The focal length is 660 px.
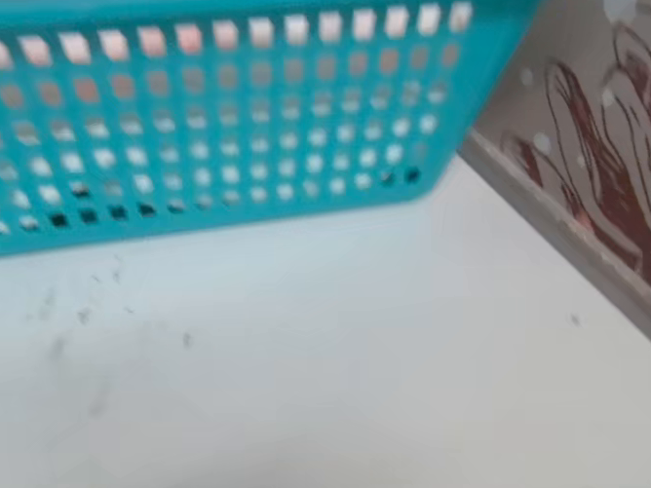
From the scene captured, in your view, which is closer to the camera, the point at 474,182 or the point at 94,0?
the point at 94,0

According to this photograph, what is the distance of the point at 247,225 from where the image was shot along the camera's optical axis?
279 millimetres

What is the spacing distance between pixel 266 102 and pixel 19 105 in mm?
77

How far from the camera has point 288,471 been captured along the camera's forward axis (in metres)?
0.199

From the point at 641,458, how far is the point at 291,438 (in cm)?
11.7

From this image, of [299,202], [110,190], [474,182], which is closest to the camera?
[110,190]

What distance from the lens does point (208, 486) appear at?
7.59 inches

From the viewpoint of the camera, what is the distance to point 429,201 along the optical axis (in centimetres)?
30.2

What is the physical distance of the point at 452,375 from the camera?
0.232 meters

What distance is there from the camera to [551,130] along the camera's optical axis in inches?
14.68

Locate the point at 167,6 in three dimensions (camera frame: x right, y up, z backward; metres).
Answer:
(-0.043, 0.058, -0.185)

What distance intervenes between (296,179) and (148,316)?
75mm

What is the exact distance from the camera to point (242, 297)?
9.86 inches

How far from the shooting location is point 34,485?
18.8 centimetres

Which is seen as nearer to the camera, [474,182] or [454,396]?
[454,396]

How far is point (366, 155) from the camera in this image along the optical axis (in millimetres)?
262

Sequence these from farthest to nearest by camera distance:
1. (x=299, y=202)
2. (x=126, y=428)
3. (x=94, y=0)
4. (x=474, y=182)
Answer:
(x=474, y=182) > (x=299, y=202) > (x=126, y=428) > (x=94, y=0)

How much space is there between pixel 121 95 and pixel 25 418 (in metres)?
0.101

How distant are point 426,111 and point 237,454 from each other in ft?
0.440

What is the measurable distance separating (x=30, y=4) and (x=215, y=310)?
0.111m

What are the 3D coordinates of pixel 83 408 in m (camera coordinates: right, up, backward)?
(-0.080, -0.051, -0.209)

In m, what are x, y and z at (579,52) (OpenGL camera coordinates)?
(0.124, 0.085, -0.343)

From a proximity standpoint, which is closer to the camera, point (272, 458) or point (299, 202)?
point (272, 458)
